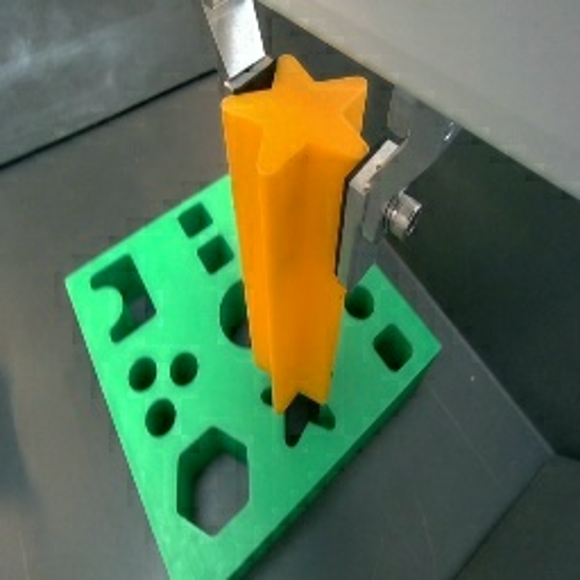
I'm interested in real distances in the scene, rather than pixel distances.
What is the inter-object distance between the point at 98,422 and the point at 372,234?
0.924 ft

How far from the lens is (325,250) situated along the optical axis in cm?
14.1

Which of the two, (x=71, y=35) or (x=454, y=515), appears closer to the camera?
(x=454, y=515)

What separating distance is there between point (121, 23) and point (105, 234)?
0.236m

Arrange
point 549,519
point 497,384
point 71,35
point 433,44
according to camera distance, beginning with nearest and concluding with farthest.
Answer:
point 433,44 → point 549,519 → point 497,384 → point 71,35

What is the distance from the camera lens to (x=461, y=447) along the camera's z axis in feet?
0.961

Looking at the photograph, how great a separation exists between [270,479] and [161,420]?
0.315 ft

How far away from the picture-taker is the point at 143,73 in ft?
1.593

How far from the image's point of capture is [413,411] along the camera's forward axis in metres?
0.306

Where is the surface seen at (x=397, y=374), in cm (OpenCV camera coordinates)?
(8.7, 4.9, 26.9)

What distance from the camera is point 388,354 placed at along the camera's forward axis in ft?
1.020

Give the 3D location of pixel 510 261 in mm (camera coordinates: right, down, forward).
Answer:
(185, -17, 285)

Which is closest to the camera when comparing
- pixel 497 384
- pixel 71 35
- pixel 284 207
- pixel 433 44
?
pixel 433 44

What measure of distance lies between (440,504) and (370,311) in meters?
0.126

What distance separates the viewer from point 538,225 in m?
0.262

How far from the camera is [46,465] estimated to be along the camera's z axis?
0.285 meters

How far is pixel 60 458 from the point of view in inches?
11.31

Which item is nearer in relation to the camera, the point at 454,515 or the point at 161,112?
the point at 454,515

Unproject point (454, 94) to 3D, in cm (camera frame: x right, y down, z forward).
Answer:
(3.6, -3.1, 7.3)

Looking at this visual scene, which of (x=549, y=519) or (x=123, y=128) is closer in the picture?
(x=549, y=519)

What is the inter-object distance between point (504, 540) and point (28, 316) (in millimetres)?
436

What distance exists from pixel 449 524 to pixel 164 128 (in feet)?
1.507

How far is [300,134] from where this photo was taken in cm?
11.8
